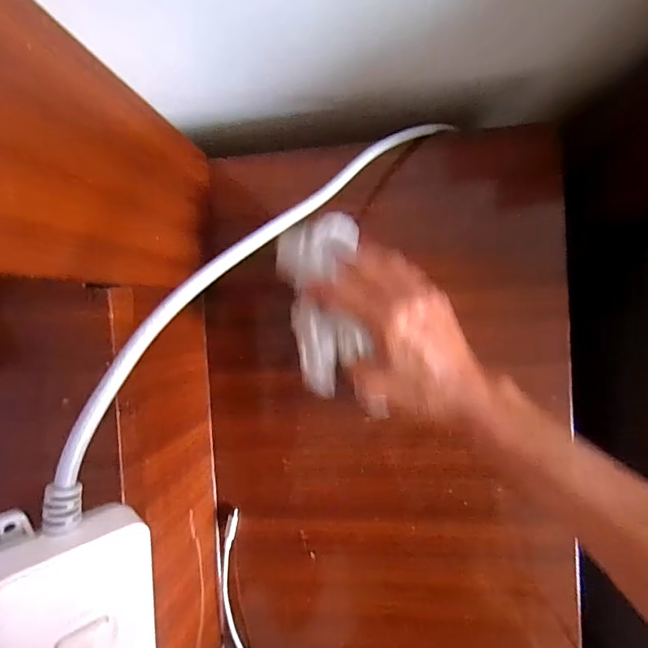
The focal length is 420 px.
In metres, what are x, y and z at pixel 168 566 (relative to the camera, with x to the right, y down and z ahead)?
(-0.113, 0.176, 0.302)

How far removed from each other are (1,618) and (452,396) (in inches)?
8.98

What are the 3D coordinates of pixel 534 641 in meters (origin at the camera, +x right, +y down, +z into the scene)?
(0.295, 0.445, 0.583)

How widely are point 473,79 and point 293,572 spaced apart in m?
0.775

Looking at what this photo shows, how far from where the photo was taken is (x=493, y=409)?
25.6cm

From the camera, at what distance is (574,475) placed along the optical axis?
0.230 m

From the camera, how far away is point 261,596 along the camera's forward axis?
0.709 metres

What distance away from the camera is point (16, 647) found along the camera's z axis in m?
0.135

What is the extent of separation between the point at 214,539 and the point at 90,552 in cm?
25.8

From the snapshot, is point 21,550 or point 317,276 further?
point 317,276

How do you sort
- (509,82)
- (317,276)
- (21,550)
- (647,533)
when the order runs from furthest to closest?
1. (509,82)
2. (317,276)
3. (647,533)
4. (21,550)

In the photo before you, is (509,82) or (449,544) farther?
(449,544)

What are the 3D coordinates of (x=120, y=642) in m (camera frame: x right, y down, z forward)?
(-0.078, 0.122, 0.160)

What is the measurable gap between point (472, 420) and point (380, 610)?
60.5cm

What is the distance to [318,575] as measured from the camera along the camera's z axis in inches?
28.55

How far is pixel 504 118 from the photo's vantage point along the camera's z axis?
427 mm

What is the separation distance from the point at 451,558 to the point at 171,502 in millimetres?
547

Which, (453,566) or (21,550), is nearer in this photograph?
(21,550)

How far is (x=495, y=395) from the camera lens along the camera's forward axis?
264mm

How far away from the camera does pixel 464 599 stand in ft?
2.138

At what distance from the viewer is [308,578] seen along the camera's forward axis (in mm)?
723

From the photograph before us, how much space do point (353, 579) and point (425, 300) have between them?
63.8 centimetres

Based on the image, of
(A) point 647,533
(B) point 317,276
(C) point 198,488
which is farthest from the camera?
(C) point 198,488
